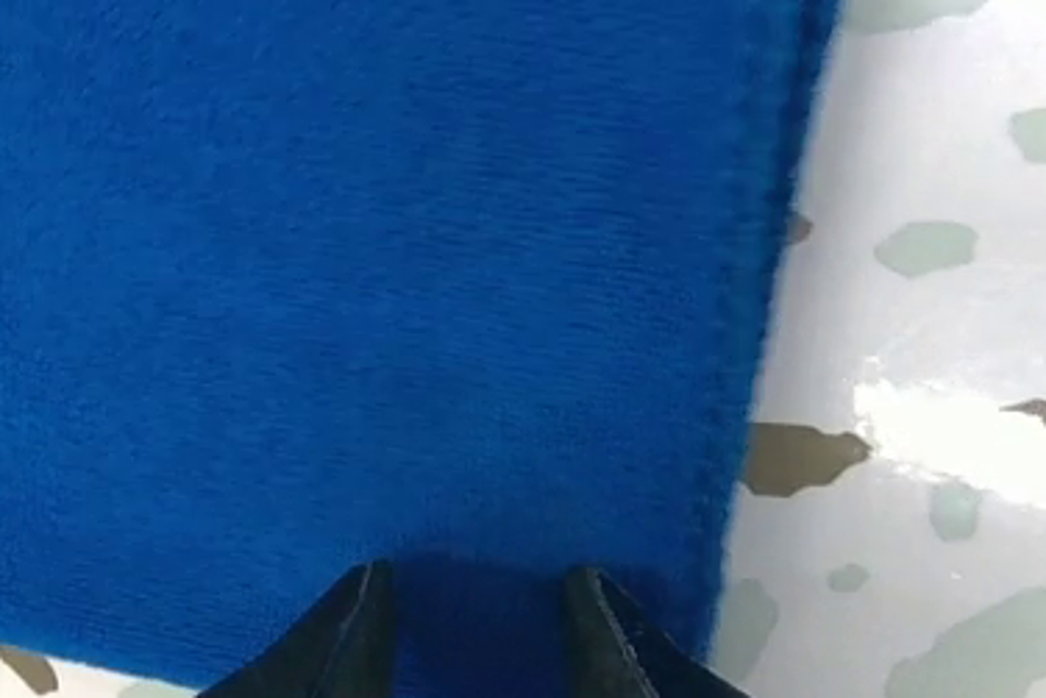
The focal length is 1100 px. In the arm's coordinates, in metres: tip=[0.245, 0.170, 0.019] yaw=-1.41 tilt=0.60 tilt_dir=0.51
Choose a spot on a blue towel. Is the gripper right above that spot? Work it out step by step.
Blue towel: pixel (146, 201)
Where the gripper would land: (486, 575)
Error right in the picture: about -0.048 m
Error up in the picture: about 0.050 m
Picture right, in the arm's axes = (cos(yaw), sin(yaw)) = (cos(-1.41), sin(-1.41)) = (0.160, -0.987)
Picture up, in the arm's axes = (-sin(yaw), cos(yaw)) = (0.987, 0.160)
Move = error right * picture right + error up * picture up = -0.048 * (0.160, -0.987) + 0.050 * (0.987, 0.160) = (0.042, 0.055) m
Target = tip + move = (0.245, 0.170) + (0.042, 0.055) = (0.287, 0.225) m
Length of the move = sqrt(0.042^2 + 0.055^2) = 0.069 m
Lined up (within 0.02 m)? 0.069 >= 0.02, so no
